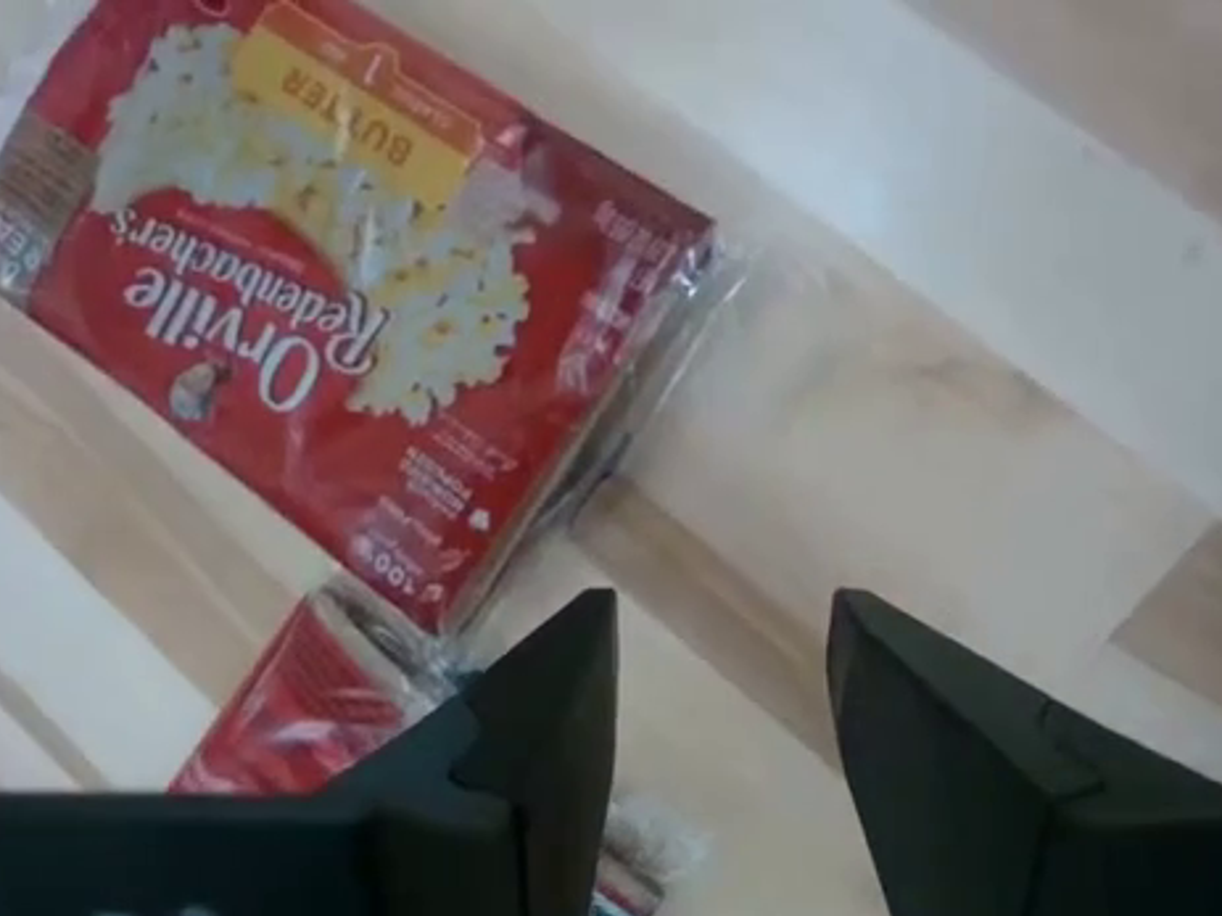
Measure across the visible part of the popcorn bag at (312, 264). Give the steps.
True span: about 9.2 cm
Edges: (187, 437), (456, 68)
Span in the image = sqrt((456 - 187)^2 + (437 - 68)^2) = 457 px
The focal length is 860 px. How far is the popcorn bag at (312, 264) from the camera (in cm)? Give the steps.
Distance from the camera = focal length * true span / span in the image = 860 * 9.2 / 457 = 17.3 cm
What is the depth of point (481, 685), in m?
0.078
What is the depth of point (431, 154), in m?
0.163
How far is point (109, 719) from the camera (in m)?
0.216
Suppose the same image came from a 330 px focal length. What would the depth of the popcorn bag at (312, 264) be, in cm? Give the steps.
Distance from the camera = focal length * true span / span in the image = 330 * 9.2 / 457 = 6.6 cm
